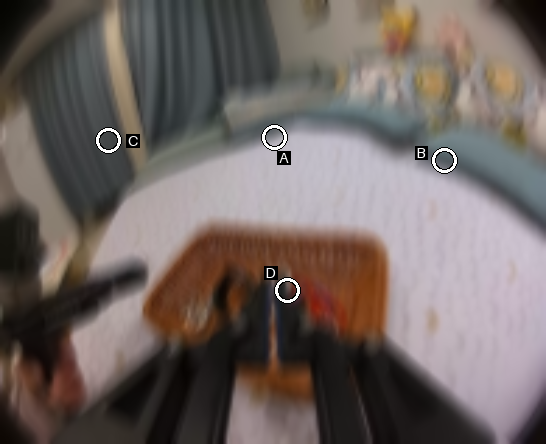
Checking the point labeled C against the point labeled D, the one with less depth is the point labeled D.
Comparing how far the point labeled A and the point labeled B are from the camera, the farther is the point labeled A.
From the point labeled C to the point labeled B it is 2451 mm.
